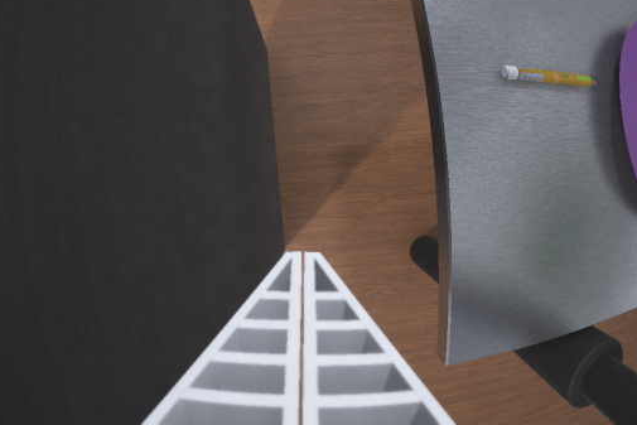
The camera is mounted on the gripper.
The marker — depth?
A: 25.1 centimetres
B: 17.9 centimetres
C: 35.3 centimetres
A
Tell me whether the hand should shift up or down, as the wrist camera sees it, to point at the marker.
A: up
B: down
A
tcp to the surface at (188, 131) along the approach axis, how far
A: 30.1 centimetres
B: 8.6 centimetres
C: 16.1 centimetres
C
Distance and direction, both horizontal and vertical, from the gripper's aim to the surface at (582, 98)?
A: right by 27.3 centimetres / up by 2.4 centimetres
B: right by 27.3 centimetres / down by 2.4 centimetres
C: left by 27.3 centimetres / up by 2.4 centimetres
D: left by 27.3 centimetres / down by 2.4 centimetres
A
Should the TCP slide left or right to align with the marker?
A: left
B: right
B
